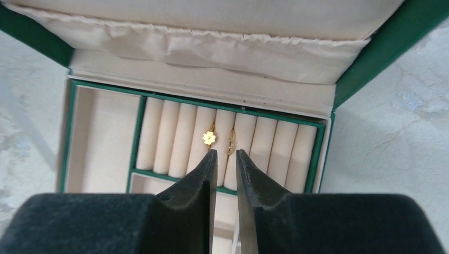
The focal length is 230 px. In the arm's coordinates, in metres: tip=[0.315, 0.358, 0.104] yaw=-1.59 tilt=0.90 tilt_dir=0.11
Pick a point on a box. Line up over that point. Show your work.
Box: at (283, 76)
Going straight down, the gripper lands at: (241, 145)
Offset right in the image ≈ 0.037 m
Offset up in the image ≈ 0.053 m
Image right, in the arm's axes = (cos(yaw), sin(yaw)) = (cos(-1.59), sin(-1.59)) = (-0.019, -1.000)
Image up, in the arm's axes = (-sin(yaw), cos(yaw)) = (1.000, -0.019)
Move = offset right × image right + offset up × image up = 0.037 × (-0.019, -1.000) + 0.053 × (1.000, -0.019) = (0.052, -0.038) m
Goal = tip + move = (0.315, 0.358) + (0.052, -0.038) = (0.367, 0.320) m
Length of the move = √(0.052² + (-0.038)²) = 0.064 m
Already lined up (within 0.02 m)? 0.064 ≥ 0.02, so no
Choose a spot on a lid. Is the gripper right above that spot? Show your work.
Lid: at (320, 45)
Going straight down, the gripper lands at: (241, 145)
Offset right in the image ≈ 0.054 m
Offset up in the image ≈ 0.061 m
Image right, in the arm's axes = (cos(yaw), sin(yaw)) = (cos(-1.59), sin(-1.59)) = (-0.019, -1.000)
Image up, in the arm's axes = (-sin(yaw), cos(yaw)) = (1.000, -0.019)
Move = offset right × image right + offset up × image up = 0.054 × (-0.019, -1.000) + 0.061 × (1.000, -0.019) = (0.060, -0.055) m
Goal = tip + move = (0.315, 0.358) + (0.060, -0.055) = (0.375, 0.303) m
Length of the move = √(0.060² + (-0.055)²) = 0.081 m
Lined up (within 0.02 m)? 0.081 ≥ 0.02, so no
